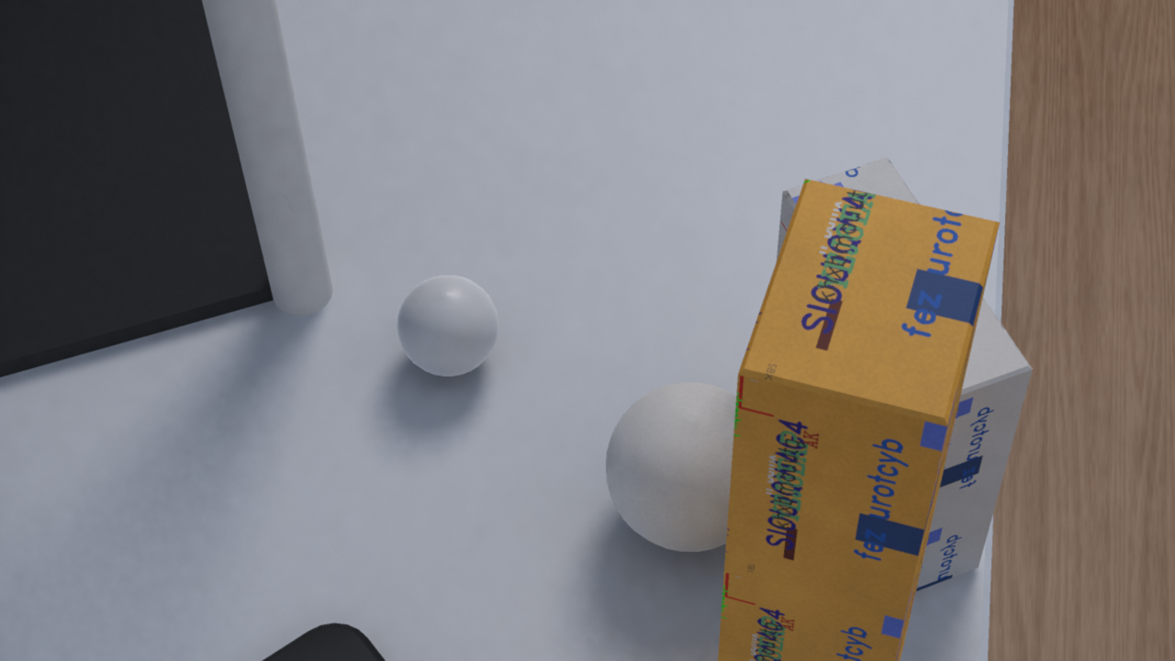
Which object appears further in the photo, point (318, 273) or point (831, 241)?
point (318, 273)

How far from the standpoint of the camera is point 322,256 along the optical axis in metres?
0.541

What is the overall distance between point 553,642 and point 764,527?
0.456 ft

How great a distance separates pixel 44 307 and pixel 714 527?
0.672 ft

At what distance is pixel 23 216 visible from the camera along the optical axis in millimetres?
569

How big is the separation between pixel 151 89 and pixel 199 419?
0.404 ft

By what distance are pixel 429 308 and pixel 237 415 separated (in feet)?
0.204

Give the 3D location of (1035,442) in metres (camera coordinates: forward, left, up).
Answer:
(1.341, -0.309, -0.077)

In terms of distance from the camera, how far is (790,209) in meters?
0.461

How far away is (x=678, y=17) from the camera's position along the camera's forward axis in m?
0.623

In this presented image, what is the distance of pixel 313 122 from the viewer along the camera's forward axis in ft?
1.961

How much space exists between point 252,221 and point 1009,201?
3.288 feet

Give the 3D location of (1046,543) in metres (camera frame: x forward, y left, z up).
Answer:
(1.292, -0.305, -0.141)

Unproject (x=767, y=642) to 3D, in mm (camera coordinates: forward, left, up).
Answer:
(394, -37, -63)

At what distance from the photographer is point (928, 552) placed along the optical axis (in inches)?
18.84

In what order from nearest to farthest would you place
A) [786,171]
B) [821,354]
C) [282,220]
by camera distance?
[821,354], [282,220], [786,171]

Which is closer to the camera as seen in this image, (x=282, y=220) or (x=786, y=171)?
(x=282, y=220)

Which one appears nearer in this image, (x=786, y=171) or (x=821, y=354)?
(x=821, y=354)

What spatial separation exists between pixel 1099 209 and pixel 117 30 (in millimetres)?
1006

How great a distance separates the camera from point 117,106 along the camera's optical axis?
0.595 meters

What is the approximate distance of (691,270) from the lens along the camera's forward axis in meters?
0.559

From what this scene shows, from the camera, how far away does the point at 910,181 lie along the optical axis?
0.578 meters

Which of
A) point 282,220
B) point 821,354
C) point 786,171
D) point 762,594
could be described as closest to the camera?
point 821,354
